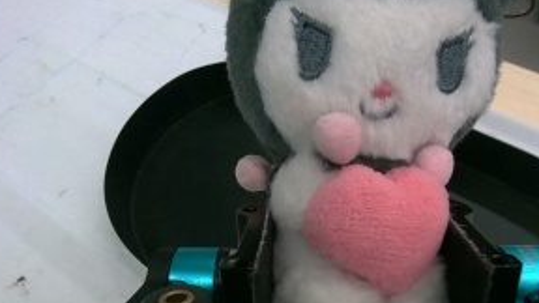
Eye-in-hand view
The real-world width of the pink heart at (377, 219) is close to 2.8 centimeters.
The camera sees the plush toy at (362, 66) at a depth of 7.5 centimeters.
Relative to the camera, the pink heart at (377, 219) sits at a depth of 7.7 centimeters.
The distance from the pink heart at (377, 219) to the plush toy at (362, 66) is 2.9 centimeters.
